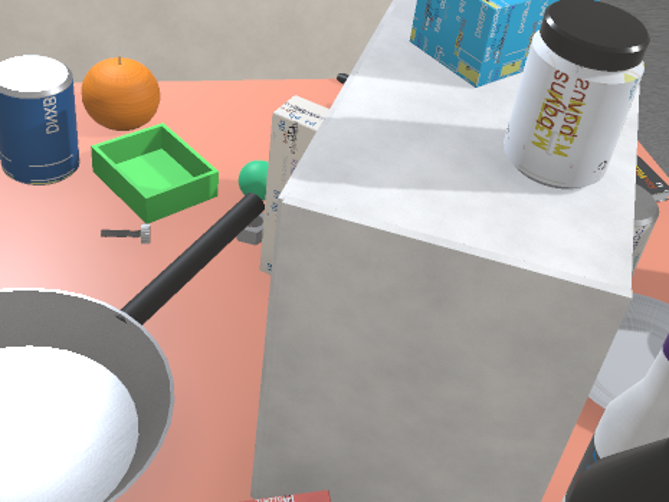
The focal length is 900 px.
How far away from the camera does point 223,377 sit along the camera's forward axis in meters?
0.782

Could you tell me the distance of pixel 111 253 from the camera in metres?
0.880

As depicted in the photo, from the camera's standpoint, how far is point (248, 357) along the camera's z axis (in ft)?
2.629

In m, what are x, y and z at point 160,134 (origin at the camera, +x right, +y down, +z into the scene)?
(-0.185, -0.125, 0.994)

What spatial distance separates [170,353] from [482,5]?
0.402 m

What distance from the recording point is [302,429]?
624 mm

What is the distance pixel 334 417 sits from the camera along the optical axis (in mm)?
608

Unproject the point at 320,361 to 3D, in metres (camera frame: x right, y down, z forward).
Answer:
(-0.009, 0.070, 0.577)

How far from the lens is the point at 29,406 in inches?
29.00

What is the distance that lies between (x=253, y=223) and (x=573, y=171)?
45.8 cm

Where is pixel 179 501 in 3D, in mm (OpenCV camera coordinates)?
(-114, 185, 690)

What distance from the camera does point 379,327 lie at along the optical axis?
543 millimetres

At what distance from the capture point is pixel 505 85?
632mm

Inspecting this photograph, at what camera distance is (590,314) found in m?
0.491
